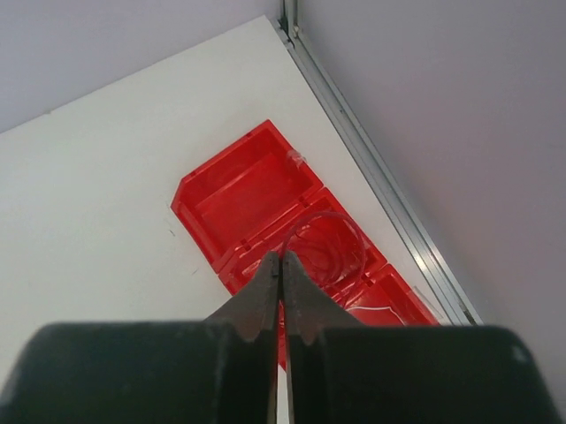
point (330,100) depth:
584 millimeters.
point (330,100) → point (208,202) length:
270 millimeters.
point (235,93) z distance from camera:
559 millimeters.
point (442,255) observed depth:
518 millimeters.
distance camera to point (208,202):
510 millimeters.
